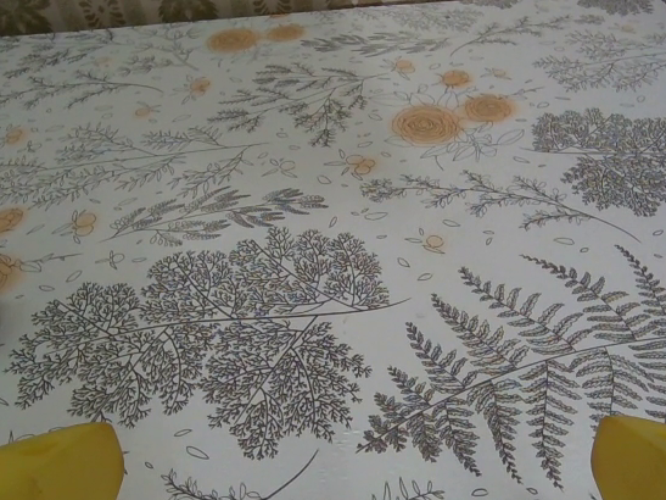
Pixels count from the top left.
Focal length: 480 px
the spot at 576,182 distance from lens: 23.8 centimetres
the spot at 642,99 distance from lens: 28.3 centimetres
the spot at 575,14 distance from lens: 36.4 centimetres
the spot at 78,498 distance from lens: 8.1 centimetres
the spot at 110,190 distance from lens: 26.1 centimetres
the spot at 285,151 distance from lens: 27.3 centimetres
